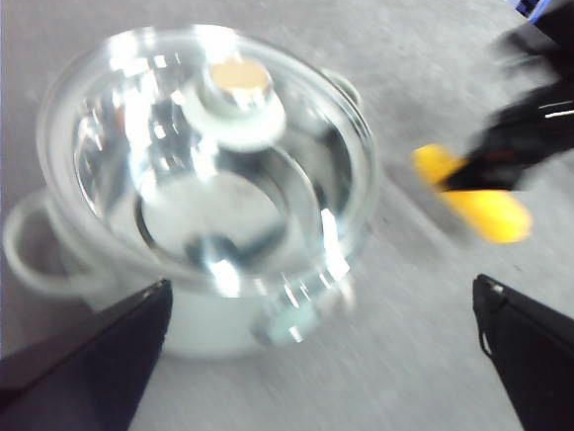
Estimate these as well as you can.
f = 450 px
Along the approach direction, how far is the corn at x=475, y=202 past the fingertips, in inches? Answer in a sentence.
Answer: The axial distance from the jaws to the corn at x=475, y=202 is 11.7 in.
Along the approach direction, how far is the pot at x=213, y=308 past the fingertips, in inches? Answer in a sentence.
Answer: The axial distance from the jaws to the pot at x=213, y=308 is 5.0 in.
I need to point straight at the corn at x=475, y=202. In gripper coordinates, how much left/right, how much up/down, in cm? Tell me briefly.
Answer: Shift 14.9 cm right and 8.3 cm down.
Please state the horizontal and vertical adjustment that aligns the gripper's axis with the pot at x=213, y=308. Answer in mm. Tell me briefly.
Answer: Shift 69 mm left and 92 mm down.
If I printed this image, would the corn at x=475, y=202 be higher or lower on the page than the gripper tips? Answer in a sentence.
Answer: In the image, the corn at x=475, y=202 appears higher than the gripper tips.
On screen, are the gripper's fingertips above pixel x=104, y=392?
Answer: Yes.
